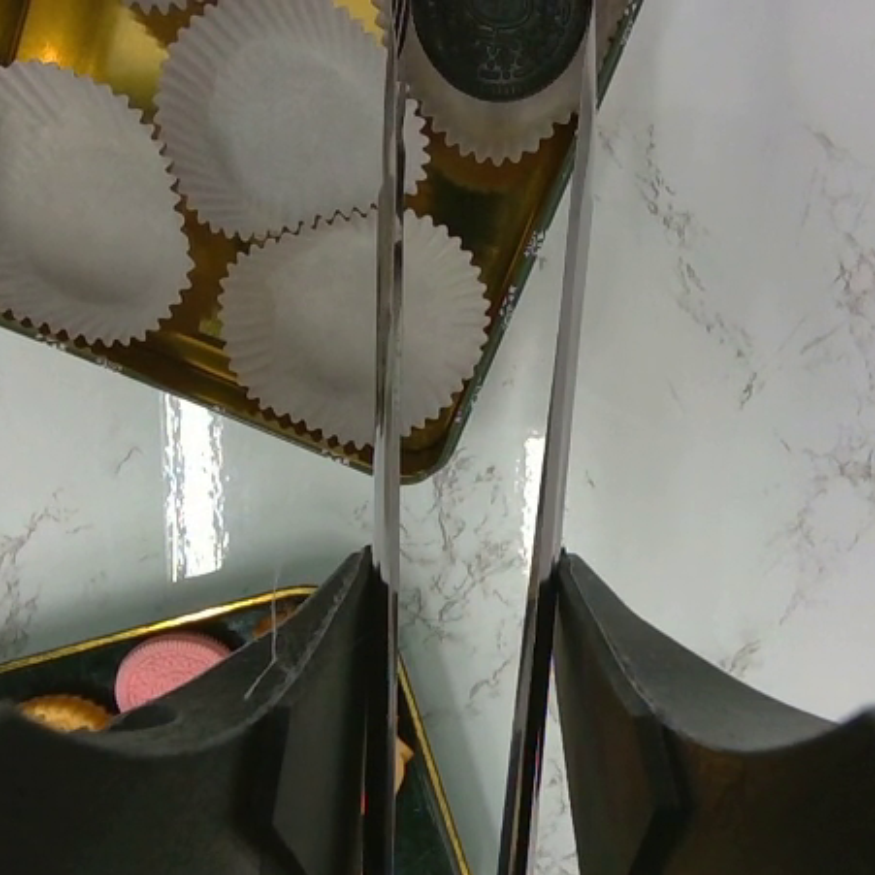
Q1. To grab the cup liner at [503, 127], do I steer left or right?
A1. Right.

Q2. Along the gripper's pointing direction, would the cup liner at [503, 127] lie beyond a 0.2 m advance?
A2. No.

